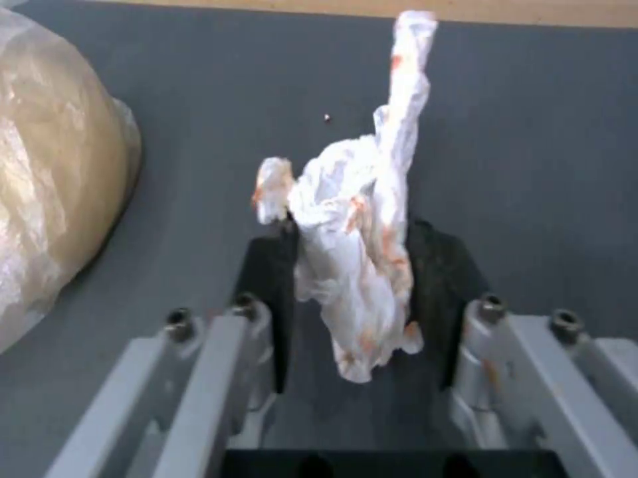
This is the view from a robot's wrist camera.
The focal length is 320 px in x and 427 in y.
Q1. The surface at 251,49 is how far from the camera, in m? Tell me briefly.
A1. Estimated at 0.166 metres.

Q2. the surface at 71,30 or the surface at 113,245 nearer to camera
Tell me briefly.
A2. The surface at 113,245, I think.

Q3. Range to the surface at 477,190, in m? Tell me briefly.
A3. Somewhere near 0.132 metres.

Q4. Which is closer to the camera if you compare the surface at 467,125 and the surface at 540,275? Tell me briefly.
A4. Should be the surface at 540,275.

